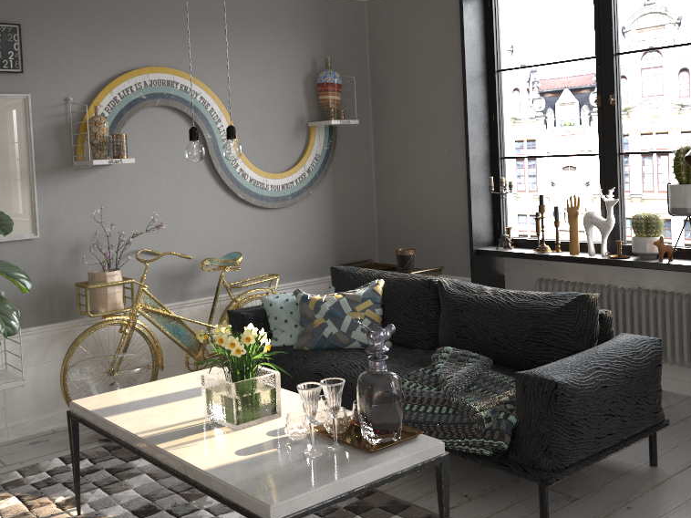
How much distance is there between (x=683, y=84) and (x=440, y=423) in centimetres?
3625

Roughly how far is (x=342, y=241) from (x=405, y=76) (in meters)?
1.29

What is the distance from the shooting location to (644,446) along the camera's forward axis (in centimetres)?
402

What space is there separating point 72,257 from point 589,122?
37808 millimetres

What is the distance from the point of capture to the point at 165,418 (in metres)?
3.10

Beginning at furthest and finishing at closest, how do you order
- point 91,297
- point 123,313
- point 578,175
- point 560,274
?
point 578,175 → point 560,274 → point 123,313 → point 91,297

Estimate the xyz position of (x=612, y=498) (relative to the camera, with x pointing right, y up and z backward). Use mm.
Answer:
(1097, -980, -3458)

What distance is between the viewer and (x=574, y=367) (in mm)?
3287

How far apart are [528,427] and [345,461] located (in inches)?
36.7

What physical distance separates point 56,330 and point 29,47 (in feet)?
5.26

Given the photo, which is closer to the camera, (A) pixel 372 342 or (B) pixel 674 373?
(A) pixel 372 342

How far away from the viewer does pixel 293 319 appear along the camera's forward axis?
4.65m

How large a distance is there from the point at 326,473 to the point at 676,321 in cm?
290

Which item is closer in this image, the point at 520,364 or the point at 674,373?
the point at 520,364

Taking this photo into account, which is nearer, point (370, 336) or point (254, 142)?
point (370, 336)

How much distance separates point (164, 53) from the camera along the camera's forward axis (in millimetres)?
4911

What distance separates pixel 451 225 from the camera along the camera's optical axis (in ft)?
18.4

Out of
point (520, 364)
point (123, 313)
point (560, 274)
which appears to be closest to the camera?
point (520, 364)

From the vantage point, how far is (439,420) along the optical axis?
3.46 meters

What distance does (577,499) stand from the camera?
11.4 ft

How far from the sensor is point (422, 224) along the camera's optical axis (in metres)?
5.81

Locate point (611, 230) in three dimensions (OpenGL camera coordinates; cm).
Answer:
(156, 17, -479)

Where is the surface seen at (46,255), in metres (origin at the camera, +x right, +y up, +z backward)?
(-1.70, 0.02, -4.53)
